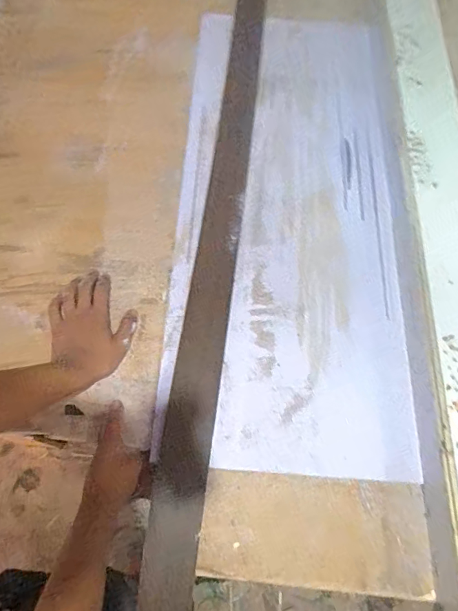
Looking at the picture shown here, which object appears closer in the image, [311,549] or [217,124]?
[311,549]

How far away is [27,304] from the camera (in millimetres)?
613

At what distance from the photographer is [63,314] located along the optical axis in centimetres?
60.0

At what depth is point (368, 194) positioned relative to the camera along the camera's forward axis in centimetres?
73.9

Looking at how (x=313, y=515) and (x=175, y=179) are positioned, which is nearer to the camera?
(x=313, y=515)

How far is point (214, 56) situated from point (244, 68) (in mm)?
64

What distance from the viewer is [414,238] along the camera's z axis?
0.682m

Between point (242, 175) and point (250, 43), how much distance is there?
307mm

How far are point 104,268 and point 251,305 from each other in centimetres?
23.2

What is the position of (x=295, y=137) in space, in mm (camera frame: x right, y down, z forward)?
(120, -306, 805)

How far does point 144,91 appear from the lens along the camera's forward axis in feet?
2.656

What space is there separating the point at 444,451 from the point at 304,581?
22.9 centimetres

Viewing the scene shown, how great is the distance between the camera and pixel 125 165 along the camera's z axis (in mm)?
737

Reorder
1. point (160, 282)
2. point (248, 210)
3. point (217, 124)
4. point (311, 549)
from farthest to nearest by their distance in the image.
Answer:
point (217, 124), point (248, 210), point (160, 282), point (311, 549)

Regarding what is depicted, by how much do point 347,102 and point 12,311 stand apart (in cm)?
69.3

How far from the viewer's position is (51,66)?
80.9 cm

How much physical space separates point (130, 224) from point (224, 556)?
492mm

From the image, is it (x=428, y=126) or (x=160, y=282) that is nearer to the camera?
(x=160, y=282)

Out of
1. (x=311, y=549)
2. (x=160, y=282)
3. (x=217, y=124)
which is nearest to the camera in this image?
(x=311, y=549)

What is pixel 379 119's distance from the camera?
0.804m

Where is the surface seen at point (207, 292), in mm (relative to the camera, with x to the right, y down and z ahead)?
(-33, -19, 647)

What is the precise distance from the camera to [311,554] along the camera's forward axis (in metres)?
0.519

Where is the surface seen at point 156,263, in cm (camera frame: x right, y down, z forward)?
(-11.3, -6.4, 65.9)
